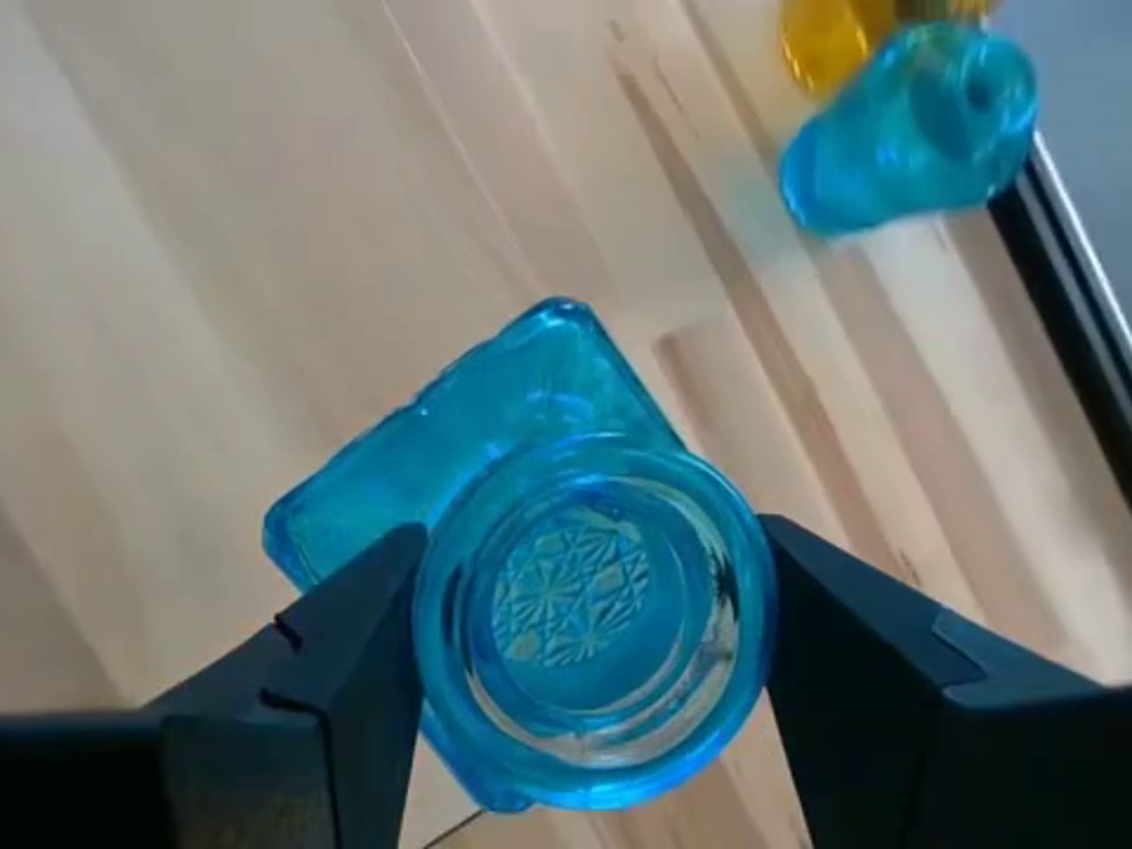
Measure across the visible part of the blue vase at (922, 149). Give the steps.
Real size ≈ 6.4 cm
Edge pixels: (854, 80), (977, 204)
Apparent size = √((977 − 854)² + (204 − 80)²) = 175 px
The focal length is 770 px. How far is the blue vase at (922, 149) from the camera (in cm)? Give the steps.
Depth = focal length × real size ÷ apparent size = 770 × 6.4 ÷ 175 = 28.2 cm
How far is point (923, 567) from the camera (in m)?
0.362
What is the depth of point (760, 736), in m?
0.347
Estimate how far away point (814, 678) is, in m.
0.078
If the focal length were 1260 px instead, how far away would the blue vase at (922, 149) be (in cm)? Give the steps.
Depth = focal length × real size ÷ apparent size = 1260 × 6.4 ÷ 175 = 46.1 cm
